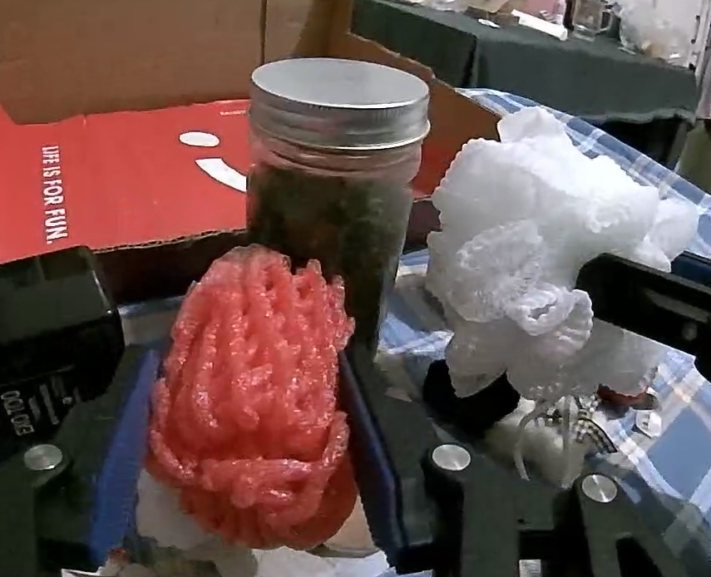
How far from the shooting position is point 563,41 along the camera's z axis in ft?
3.566

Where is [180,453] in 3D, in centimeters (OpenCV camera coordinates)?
(-3.4, 3.5, 9.7)

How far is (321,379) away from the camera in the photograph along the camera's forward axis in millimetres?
108

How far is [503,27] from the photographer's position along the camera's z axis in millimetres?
1021

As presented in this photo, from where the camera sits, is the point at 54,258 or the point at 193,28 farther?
the point at 193,28

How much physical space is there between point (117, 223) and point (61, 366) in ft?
0.514

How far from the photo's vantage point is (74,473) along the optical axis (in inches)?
2.74

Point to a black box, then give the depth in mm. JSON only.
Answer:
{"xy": [16, 347], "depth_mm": 122}

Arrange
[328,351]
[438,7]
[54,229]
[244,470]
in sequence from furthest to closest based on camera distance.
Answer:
[438,7] > [54,229] > [328,351] > [244,470]

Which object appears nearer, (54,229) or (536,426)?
(536,426)

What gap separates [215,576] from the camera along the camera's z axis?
0.143 m

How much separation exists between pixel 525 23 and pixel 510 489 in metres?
1.297

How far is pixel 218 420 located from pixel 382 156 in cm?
8.6

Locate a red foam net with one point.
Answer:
(253, 405)

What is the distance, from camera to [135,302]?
22.8cm

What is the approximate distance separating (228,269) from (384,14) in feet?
3.599

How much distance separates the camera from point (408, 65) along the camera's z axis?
377 mm

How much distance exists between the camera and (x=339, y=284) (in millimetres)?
145

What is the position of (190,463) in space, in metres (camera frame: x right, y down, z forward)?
(-0.032, 0.036, 0.096)
